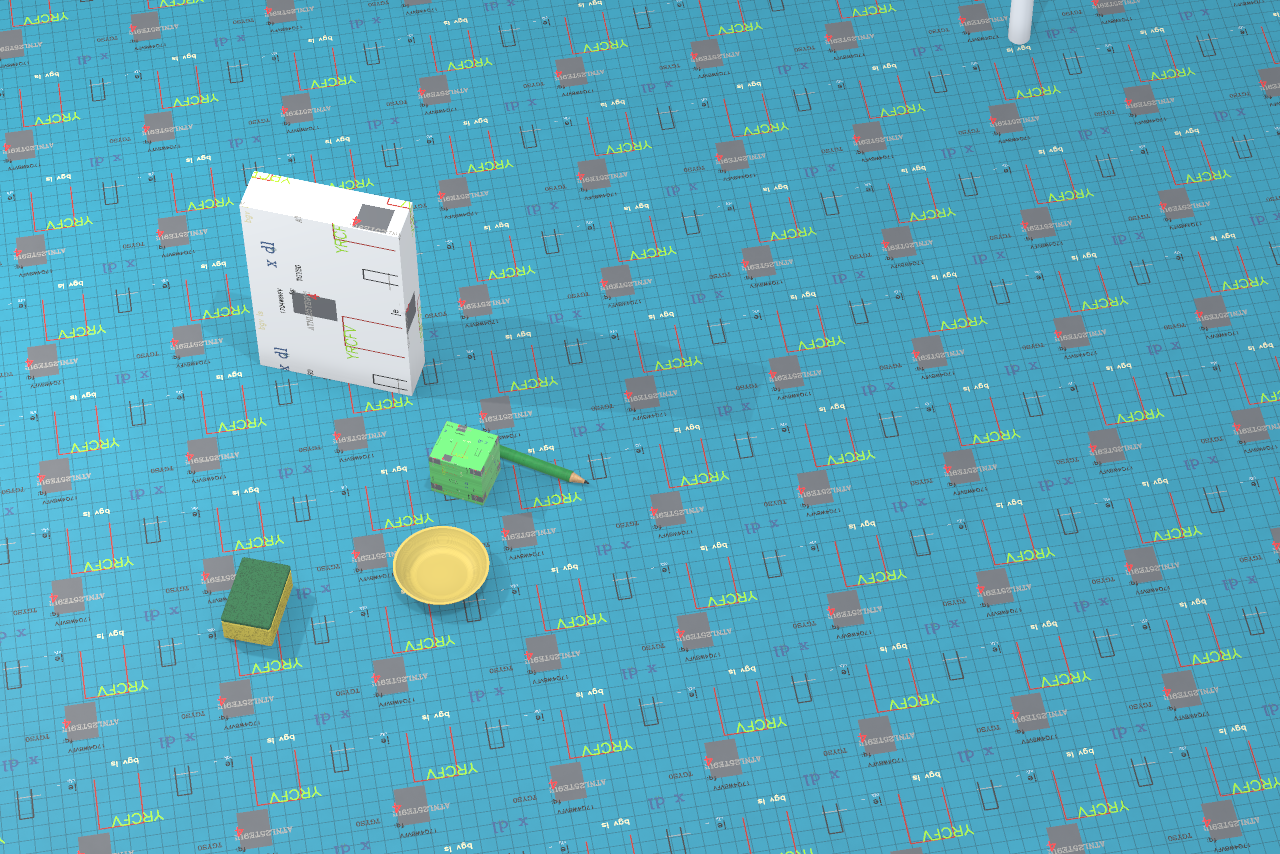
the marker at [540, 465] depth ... 4.69 m
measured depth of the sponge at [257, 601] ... 4.54 m
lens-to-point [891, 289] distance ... 4.86 m
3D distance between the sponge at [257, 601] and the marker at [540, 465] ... 0.38 m
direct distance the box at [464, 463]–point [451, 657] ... 0.23 m
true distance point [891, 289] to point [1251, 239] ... 0.45 m
